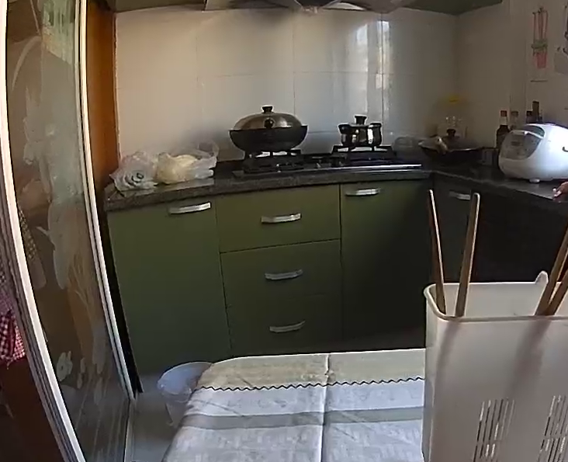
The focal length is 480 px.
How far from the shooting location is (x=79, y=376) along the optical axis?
3.550 feet

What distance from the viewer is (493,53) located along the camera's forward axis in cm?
212.5

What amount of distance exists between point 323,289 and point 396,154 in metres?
0.787

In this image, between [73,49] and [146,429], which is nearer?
[73,49]

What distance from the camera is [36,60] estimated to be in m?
0.977

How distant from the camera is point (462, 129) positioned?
231.0 cm

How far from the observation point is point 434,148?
2.012 m

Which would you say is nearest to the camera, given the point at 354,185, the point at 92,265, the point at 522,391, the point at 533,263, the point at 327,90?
the point at 522,391

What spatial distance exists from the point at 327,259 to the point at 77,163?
3.301 feet

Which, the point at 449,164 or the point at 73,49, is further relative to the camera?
the point at 449,164

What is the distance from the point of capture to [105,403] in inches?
51.40

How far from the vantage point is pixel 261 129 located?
6.182 ft

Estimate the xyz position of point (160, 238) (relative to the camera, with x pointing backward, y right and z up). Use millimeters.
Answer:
(-1723, -455, -16)

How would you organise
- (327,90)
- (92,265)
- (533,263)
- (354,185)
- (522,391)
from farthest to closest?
(327,90) → (354,185) → (92,265) → (533,263) → (522,391)

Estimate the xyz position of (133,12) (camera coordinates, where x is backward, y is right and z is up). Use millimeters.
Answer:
(-2034, -729, 1059)

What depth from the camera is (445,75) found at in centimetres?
240.1

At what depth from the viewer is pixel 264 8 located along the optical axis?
215.6cm

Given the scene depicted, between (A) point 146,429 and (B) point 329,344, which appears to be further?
(B) point 329,344

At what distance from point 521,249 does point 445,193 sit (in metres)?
0.510

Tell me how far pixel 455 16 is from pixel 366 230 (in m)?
1.421

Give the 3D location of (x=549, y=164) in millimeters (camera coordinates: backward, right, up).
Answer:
(-1472, 900, 272)

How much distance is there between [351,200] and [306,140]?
1.929 ft

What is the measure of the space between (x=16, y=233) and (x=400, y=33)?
2136 millimetres
